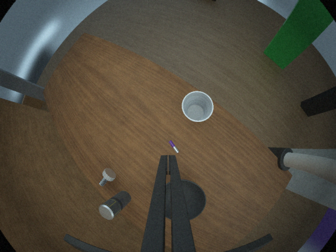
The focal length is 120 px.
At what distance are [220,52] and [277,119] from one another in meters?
1.187

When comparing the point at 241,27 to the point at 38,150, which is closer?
the point at 38,150

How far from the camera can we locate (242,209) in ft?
1.044

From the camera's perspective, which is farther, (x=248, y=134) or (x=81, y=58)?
(x=81, y=58)

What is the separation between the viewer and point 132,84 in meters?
0.434

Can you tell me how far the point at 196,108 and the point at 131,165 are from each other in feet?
0.962

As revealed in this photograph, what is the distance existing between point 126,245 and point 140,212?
0.250m

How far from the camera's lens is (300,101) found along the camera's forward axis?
1100 mm

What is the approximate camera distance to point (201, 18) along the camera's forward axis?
4.945 ft

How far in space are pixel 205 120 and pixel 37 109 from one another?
47.00 inches

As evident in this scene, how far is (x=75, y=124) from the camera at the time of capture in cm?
45.7

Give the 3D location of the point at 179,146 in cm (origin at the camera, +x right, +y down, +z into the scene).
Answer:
(3.7, 6.5, 38.2)

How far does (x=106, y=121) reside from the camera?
431 millimetres

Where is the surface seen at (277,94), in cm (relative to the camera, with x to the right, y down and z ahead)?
(151.9, -43.6, 119.4)

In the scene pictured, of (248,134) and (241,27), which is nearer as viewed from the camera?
(248,134)

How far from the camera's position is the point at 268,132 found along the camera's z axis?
1.167 m

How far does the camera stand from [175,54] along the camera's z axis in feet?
4.797

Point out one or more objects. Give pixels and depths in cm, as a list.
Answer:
- cup [197, 106]: 38.5 cm
- bolt [108, 176]: 35.6 cm
- can [114, 205]: 28.2 cm
- battery [173, 146]: 37.4 cm
- bowl [191, 197]: 35.0 cm
